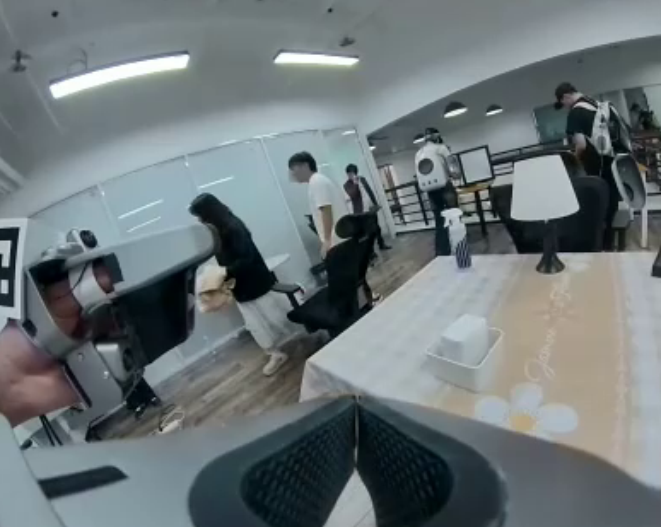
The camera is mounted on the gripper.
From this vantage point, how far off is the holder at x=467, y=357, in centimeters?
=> roughly 43.6 centimeters
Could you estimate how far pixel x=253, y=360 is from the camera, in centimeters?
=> roughly 250.4 centimeters
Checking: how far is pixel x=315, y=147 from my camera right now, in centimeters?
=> roughly 406.7 centimeters
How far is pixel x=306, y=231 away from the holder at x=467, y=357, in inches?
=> roughly 143.6 inches
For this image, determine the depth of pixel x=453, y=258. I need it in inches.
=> roughly 42.2 inches
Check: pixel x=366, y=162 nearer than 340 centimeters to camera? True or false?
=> false
